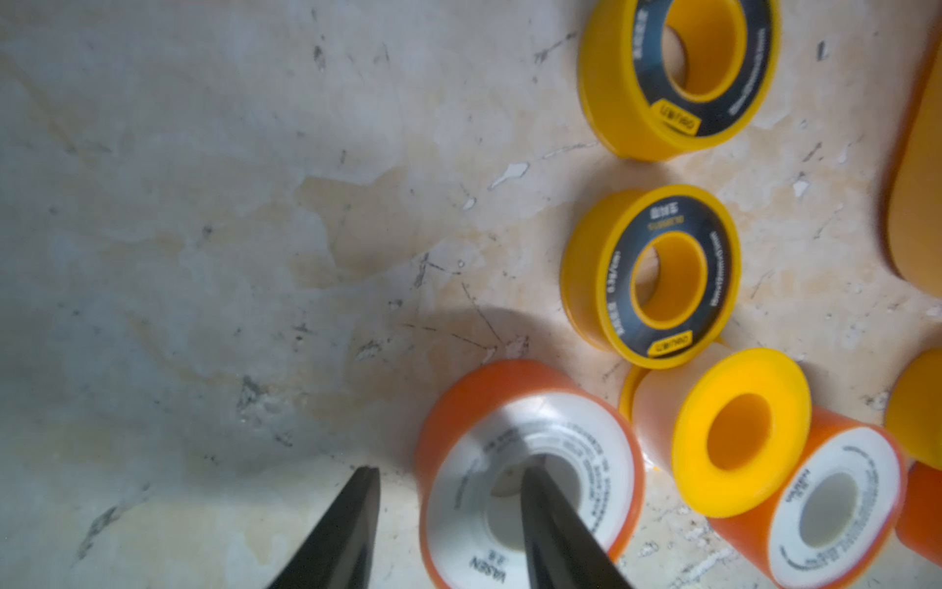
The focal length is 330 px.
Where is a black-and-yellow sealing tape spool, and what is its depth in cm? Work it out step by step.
Pixel: (675, 219)
Edge pixels: (561, 287), (740, 269)
Size in the image = √((740 - 561)² + (287 - 269)²) = 180 px
Actual size ≈ 6.0 cm
Distance = focal length · actual size / size in the image = 330 · 6.0 / 180 = 11.0 cm
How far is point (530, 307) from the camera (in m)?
0.114
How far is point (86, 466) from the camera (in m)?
0.093
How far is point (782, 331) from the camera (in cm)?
14.0
